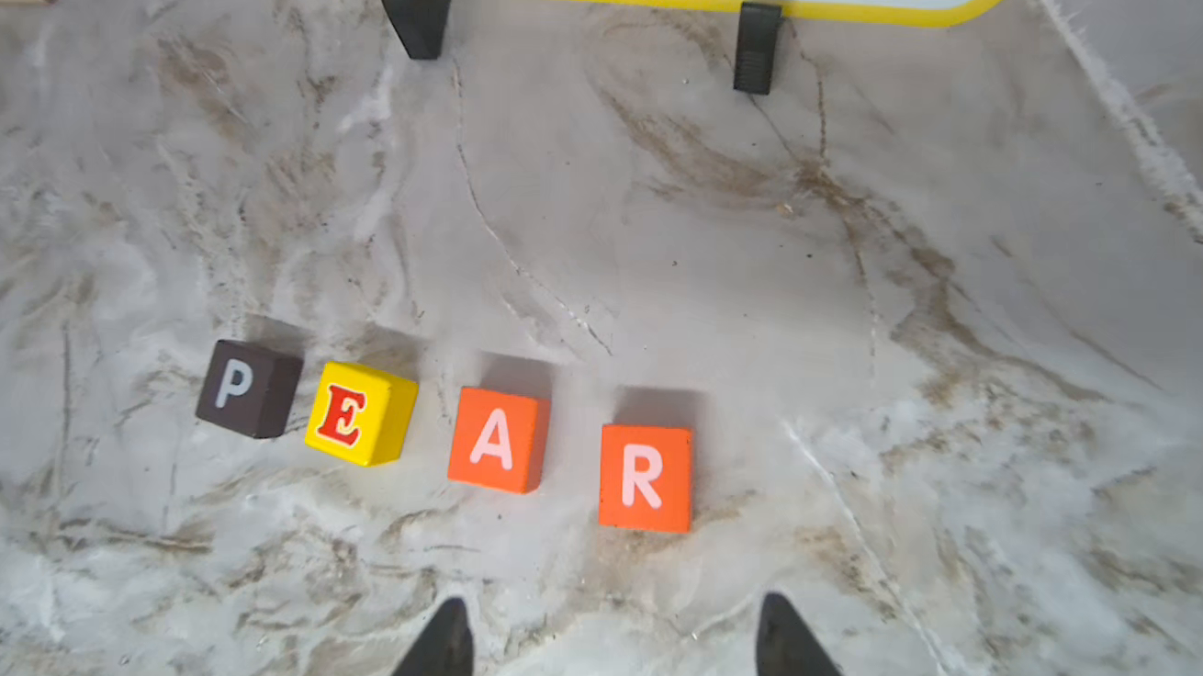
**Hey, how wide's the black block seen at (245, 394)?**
roughly 0.033 meters

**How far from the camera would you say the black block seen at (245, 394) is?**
0.235 meters, roughly.

